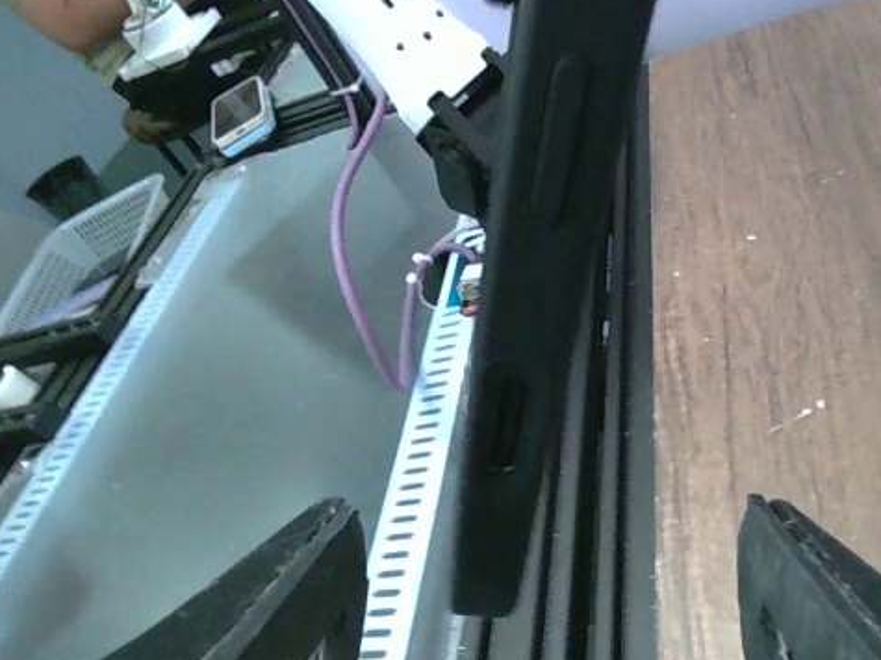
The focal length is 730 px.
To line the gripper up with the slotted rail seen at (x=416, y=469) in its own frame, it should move 8.5 cm left and 23.0 cm down.
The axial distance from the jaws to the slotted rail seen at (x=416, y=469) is 29.3 cm.
